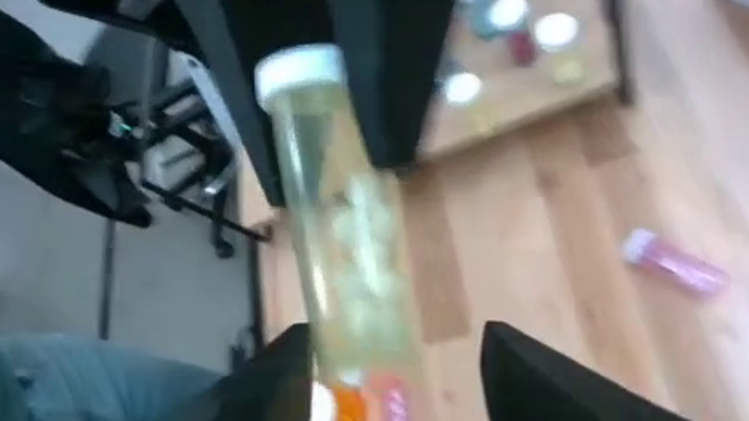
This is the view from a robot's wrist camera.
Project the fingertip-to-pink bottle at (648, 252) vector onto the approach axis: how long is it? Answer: 27.3 cm
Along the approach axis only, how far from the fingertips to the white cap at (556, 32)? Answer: 31.4 cm
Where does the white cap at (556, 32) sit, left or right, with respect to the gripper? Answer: right
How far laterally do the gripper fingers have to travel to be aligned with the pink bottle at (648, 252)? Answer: right 21.5 cm
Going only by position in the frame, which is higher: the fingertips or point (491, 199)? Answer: point (491, 199)
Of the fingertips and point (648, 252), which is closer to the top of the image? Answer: point (648, 252)
